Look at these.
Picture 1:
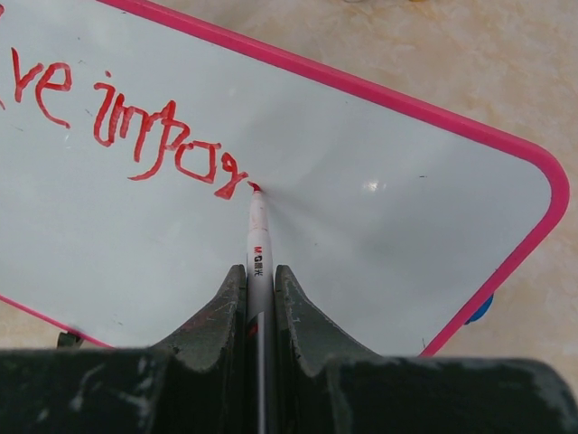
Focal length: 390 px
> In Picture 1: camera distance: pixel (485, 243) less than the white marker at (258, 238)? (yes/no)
No
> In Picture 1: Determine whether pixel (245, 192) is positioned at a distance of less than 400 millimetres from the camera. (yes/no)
Yes
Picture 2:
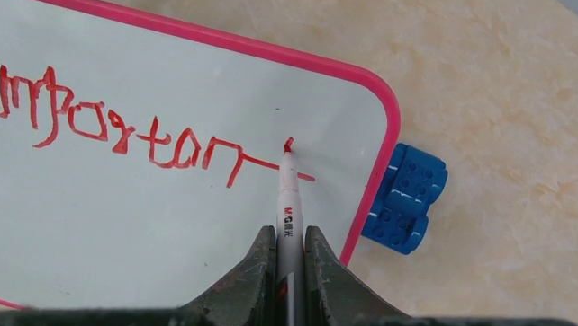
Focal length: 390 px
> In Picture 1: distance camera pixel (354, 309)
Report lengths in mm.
Maybe 218 millimetres.
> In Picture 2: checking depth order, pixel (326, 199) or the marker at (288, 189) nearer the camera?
That would be the marker at (288, 189).
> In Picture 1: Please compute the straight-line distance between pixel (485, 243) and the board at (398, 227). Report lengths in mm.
Best guess: 38 millimetres.
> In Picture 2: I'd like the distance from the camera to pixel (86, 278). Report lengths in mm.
About 293 millimetres from the camera.
